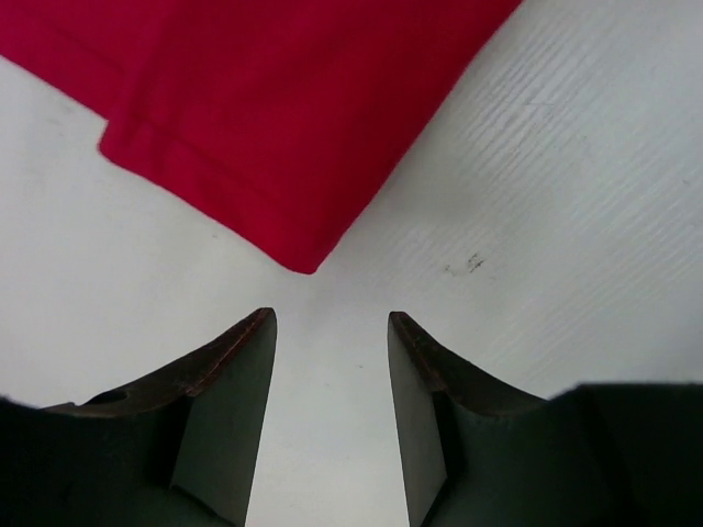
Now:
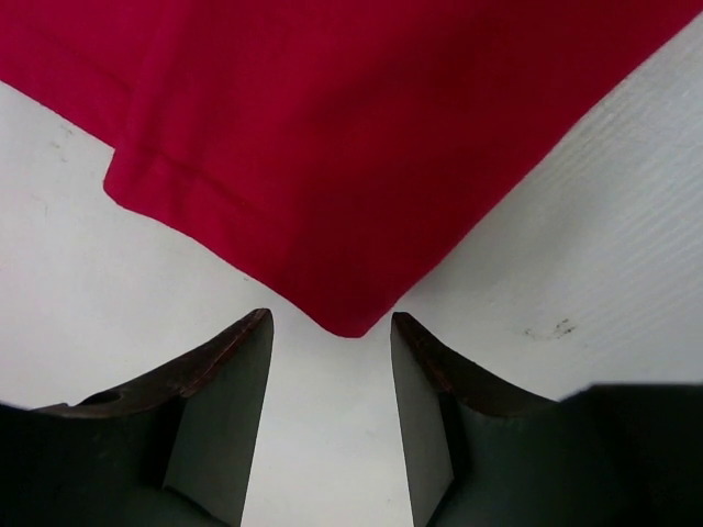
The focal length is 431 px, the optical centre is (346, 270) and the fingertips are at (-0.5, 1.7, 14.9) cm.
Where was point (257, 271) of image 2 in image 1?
[229, 221]
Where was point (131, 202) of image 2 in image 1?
[122, 161]
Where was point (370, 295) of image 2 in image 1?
[319, 236]
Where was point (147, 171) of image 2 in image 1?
[135, 135]
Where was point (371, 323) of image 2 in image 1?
[320, 260]
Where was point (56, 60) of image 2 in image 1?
[61, 47]
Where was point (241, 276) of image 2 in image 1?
[216, 226]
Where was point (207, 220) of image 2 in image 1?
[184, 176]
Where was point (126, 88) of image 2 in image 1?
[120, 69]
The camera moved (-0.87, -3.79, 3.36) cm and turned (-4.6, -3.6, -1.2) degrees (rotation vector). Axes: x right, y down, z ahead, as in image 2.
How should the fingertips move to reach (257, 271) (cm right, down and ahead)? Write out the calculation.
Match in image 1: (229, 221)
Lens distortion: small
Corrected for the turn = (229, 221) rotated by (4.6, 3.6, 1.2) degrees = (258, 184)
Shift in y = 184 − 271 = -87 px
Pixels from centre = 184 − 270 = -86 px
Depth = (focal length × move down − pixels from centre × move ahead) ÷ shift = (431 × (-3.79) − (-86) × 3.36) ÷ (-87) = (-1633.49 − (-288.96)) ÷ (-87) = -1344.53 ÷ (-87) = 15.5 cm
Right of the camera = (x − centre x) × depth ÷ focal length = (257 − 346) × 15.5 ÷ 431 = -3.2 cm
Down from the camera = (y − centre y) × depth ÷ focal length = (271 − 270) × 15.5 ÷ 431 = 0.0 cm
From the fingertips = (right, down, depth) − fingertips = (-3.2, 0.0, 15.5) − (-0.5, 1.7, 14.9) = (-2.7, -1.7, 0.6) cm
Between the fingers? no
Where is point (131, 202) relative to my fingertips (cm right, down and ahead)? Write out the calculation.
Match in image 1: (122, 161)
Lens distortion: small
Corrected for the turn = (122, 161) rotated by (4.6, 3.6, 1.2) degrees = (153, 123)
Shift in y = 123 − 202 = -79 px
Pixels from centre = 123 − 270 = -147 px
Depth = (focal length × move down − pixels from centre × move ahead) ÷ shift = (431 × (-3.79) − (-147) × 3.36) ÷ (-79) = (-1633.49 − (-493.92)) ÷ (-79) = -1139.57 ÷ (-79) = 14.4 cm
Right of the camera = (x − centre x) × depth ÷ focal length = (131 − 346) × 14.4 ÷ 431 = -7.2 cm
Down from the camera = (y − centre y) × depth ÷ focal length = (202 − 270) × 14.4 ÷ 431 = -2.3 cm
From the fingertips = (right, down, depth) − fingertips = (-7.2, -2.3, 14.4) − (-0.5, 1.7, 14.9) = (-6.7, -4.0, -0.5) cm
Between the fingers? no
